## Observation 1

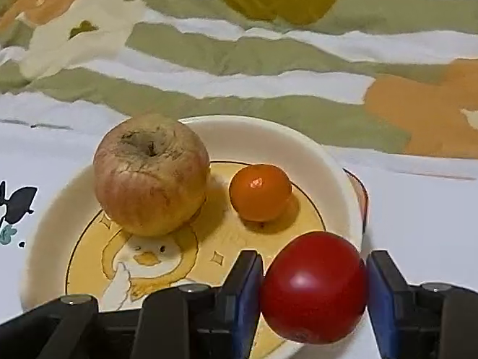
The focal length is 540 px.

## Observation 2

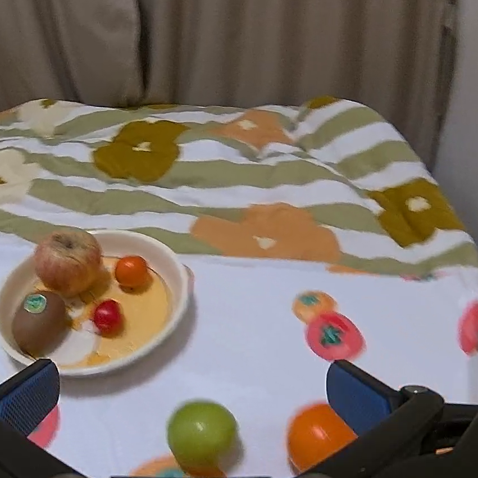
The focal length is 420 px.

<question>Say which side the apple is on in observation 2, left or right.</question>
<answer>left</answer>
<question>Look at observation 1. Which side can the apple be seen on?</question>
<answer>left</answer>
